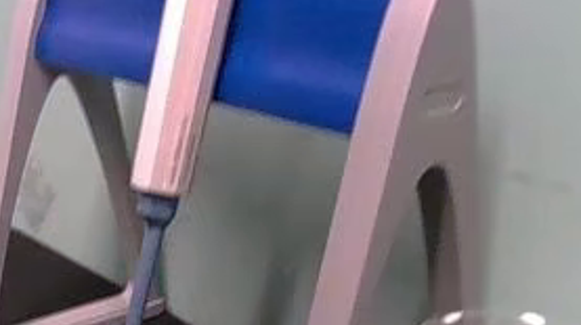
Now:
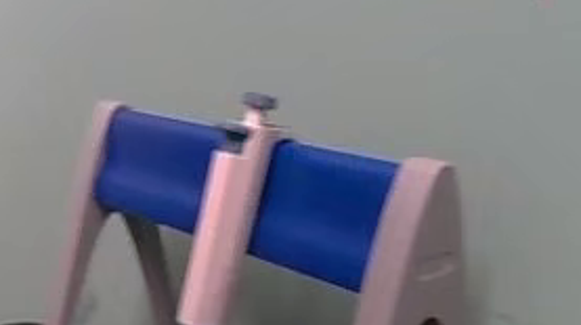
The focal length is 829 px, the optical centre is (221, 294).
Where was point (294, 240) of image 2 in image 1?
[271, 77]
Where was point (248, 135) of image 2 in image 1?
out of view
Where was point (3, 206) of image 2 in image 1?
out of view
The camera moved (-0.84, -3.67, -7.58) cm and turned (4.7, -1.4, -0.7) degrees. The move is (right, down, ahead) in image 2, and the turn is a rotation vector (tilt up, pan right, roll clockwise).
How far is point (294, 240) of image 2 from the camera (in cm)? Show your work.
Same point in image 1: (271, 77)
Lens distortion: small
Without the rotation = (271, 77) rotated by (-4.7, 1.4, 0.7) degrees = (293, 149)
Disparity in y = 149 - 240 = -91 px
Pixels from centre = 149 - 294 = -145 px
Depth = (focal length · move down - pixels from centre · move ahead) / disparity = (829 · (-3.67) - (-145) · (-7.58)) / (-91) = (-3042.43 - 1099.1) / (-91) = -4141.53 / (-91) = 45.5 cm
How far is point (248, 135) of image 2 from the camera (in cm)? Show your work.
Same point in image 1: out of view, so can't triangulate
Estimated depth ≈ 45.6 cm
